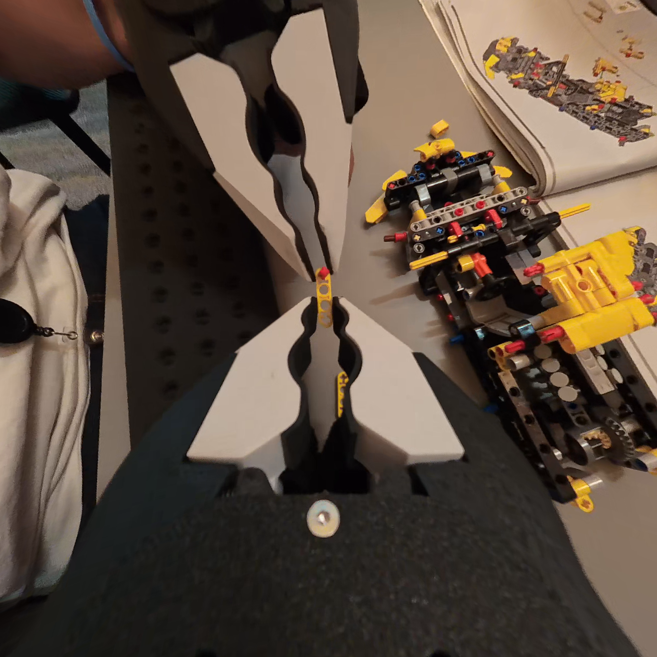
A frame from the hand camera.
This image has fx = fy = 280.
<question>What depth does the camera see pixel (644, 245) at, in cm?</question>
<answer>approx. 20 cm</answer>
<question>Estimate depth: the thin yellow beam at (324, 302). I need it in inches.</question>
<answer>approx. 6 in</answer>
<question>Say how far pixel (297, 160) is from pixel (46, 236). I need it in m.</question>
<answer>approx. 0.23 m</answer>
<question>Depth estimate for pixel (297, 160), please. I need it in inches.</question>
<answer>approx. 10 in</answer>
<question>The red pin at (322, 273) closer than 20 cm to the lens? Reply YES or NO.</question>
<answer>YES</answer>
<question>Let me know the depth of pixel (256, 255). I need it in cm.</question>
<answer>approx. 20 cm</answer>
